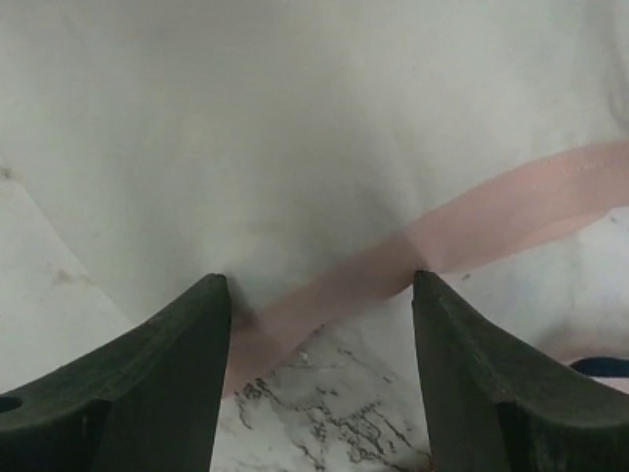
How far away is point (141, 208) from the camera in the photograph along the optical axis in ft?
0.516

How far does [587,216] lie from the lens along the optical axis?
159mm

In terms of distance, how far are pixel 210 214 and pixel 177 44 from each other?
0.139 ft

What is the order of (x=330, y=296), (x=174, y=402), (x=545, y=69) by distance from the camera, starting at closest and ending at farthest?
(x=174, y=402)
(x=545, y=69)
(x=330, y=296)

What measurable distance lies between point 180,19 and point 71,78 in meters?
0.030

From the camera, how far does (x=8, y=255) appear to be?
0.529ft

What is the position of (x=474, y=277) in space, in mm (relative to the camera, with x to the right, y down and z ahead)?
(44, 11, 167)

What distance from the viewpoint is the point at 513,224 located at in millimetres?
156

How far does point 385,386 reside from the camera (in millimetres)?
176

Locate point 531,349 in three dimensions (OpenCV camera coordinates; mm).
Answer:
(34, 18, 94)

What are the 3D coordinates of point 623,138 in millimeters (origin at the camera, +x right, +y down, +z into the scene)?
(76, -24, 146)

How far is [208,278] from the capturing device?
0.143 metres

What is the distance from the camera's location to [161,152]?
0.153 meters

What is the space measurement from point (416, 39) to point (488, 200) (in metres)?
0.044

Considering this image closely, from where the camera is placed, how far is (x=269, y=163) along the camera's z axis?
153 mm

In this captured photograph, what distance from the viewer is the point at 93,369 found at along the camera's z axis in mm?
91

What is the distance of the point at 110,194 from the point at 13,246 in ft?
0.096

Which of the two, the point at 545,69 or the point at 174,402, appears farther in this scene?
the point at 545,69

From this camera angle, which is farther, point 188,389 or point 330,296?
point 330,296

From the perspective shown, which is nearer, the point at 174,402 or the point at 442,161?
the point at 174,402

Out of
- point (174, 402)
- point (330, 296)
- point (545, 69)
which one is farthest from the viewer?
point (330, 296)

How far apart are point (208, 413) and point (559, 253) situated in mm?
102

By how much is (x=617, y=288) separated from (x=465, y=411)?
0.351 ft
